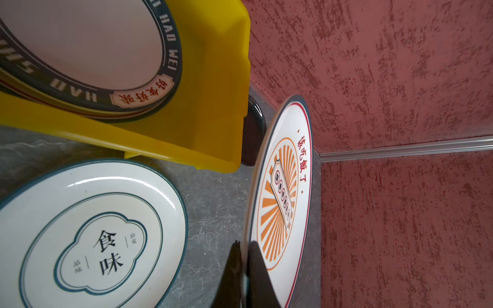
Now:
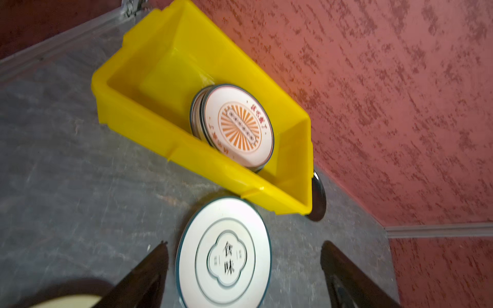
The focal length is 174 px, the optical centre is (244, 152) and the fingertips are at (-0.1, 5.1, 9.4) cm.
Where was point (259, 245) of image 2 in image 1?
[167, 217]
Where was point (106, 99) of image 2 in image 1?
out of view
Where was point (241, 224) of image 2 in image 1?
[133, 195]
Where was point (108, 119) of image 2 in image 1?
out of view
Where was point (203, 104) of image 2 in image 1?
out of view
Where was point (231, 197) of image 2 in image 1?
[103, 159]
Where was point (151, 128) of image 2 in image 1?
out of view
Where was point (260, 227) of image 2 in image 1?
[167, 194]
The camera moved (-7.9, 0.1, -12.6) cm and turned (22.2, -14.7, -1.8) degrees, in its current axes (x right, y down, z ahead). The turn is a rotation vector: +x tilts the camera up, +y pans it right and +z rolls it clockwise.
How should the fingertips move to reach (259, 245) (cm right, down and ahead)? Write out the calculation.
Same point in image 1: (167, 217)
Lens distortion: small
Corrected for the turn = (167, 217) rotated by (-22.2, 14.7, 1.8) degrees = (201, 299)
Disparity in x = 201 - 259 = -58 px
Pixels from centre = 201 - 244 = -43 px
Depth = (focal length · move right - pixels from centre · move ahead) / disparity = (174 · (-7.9) - (-43) · (-12.6)) / (-58) = (-1374.6 - 541.8) / (-58) = -1916.4 / (-58) = 33.0 cm
Right of the camera ≈ 2.7 cm
Down from the camera ≈ 16.6 cm
Offset = (right, down, depth) - fingertips = (2.7, 16.6, 33.0) - (-0.1, 5.1, 9.4) = (2.8, 11.5, 23.6) cm
Between the fingers? no
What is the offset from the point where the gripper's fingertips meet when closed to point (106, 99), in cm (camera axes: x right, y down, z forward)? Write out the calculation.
Same point in image 1: out of view, so can't triangulate
Depth by eye ≈ 18.0 cm
Right of the camera ≈ -14.4 cm
Down from the camera ≈ -5.2 cm
Offset = (right, down, depth) - fingertips = (-14.4, -5.2, 18.0) - (-0.1, 5.1, 9.4) = (-14.3, -10.3, 8.6) cm
Between the fingers? no
